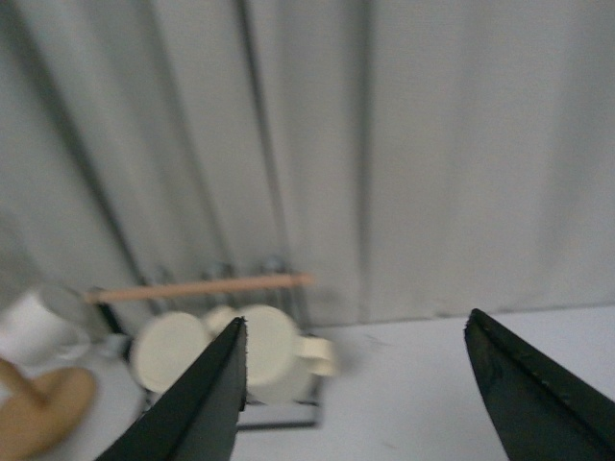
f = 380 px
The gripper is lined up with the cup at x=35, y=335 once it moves 305 millimeters to the left and 231 millimeters down.
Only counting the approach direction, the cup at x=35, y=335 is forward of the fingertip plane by 225 millimeters.
